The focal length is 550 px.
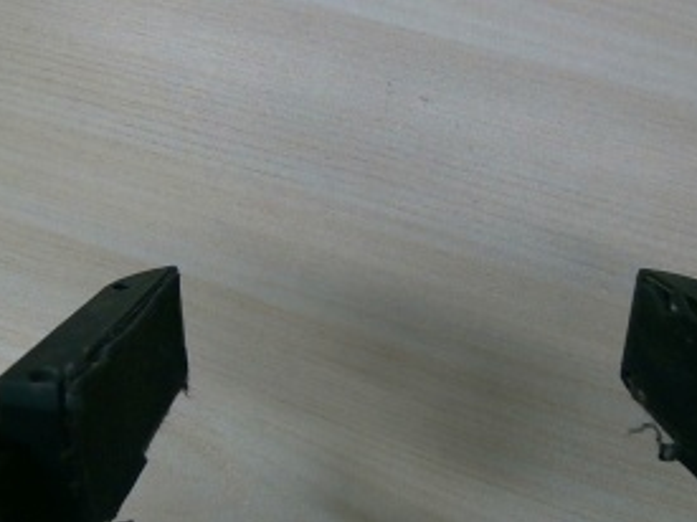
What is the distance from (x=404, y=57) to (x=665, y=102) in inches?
2.77

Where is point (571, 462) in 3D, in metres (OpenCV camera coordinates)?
(0.054, 0.049, 0.132)

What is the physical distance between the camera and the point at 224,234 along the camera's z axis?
0.149 m

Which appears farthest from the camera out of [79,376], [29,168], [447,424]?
[29,168]

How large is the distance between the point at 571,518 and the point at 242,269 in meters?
0.102

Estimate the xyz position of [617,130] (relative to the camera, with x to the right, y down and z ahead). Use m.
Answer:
(0.071, -0.034, 0.144)

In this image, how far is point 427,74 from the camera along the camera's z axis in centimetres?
15.1

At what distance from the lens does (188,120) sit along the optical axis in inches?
6.10

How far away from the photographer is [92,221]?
15.3 centimetres

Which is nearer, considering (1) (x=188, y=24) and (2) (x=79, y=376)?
(2) (x=79, y=376)

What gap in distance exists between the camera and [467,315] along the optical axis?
0.140 m

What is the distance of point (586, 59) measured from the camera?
14.8 centimetres

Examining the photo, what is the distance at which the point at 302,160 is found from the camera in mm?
150

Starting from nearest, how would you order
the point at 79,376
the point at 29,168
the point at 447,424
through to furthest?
the point at 79,376, the point at 447,424, the point at 29,168

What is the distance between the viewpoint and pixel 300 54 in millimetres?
155

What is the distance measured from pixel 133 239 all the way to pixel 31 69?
62 mm

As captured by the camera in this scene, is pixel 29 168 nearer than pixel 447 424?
No

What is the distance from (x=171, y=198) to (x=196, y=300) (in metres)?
0.029

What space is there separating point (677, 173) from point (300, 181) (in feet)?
0.323

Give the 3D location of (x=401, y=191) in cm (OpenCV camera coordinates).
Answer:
(1.4, -1.8, 14.6)

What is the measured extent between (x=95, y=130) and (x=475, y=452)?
5.33 inches

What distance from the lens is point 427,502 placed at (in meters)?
0.134
